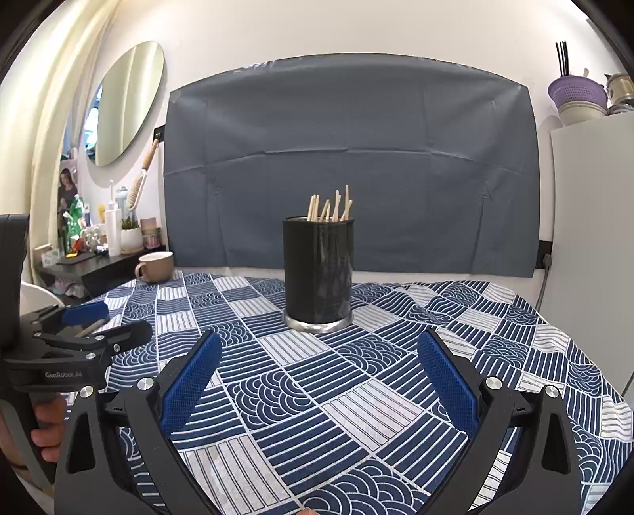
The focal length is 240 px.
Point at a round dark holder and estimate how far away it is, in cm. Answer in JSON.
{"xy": [317, 249], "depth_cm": 32.7}
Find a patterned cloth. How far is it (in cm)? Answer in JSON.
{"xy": [337, 422], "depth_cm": 18.8}
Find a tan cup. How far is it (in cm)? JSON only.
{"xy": [155, 267], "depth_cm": 51.7}
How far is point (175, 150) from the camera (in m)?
0.61
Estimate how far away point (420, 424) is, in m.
0.17
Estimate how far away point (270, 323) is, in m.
0.38
